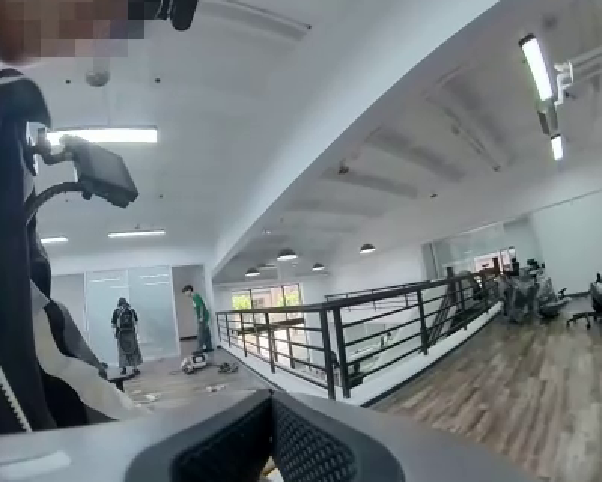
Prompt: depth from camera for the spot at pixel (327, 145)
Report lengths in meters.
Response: Roughly 1.715 meters.

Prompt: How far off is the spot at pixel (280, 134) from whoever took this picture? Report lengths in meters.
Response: It's about 2.465 meters away.

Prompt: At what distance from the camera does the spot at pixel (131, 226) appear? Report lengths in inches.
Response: It's 201.0 inches away.

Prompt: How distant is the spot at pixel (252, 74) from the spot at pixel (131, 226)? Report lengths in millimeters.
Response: Straight line: 4965 millimeters.

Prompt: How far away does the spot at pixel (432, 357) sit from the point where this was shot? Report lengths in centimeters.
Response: Depth: 245.4 centimeters.

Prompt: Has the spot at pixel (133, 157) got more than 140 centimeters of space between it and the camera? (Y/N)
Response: Y.

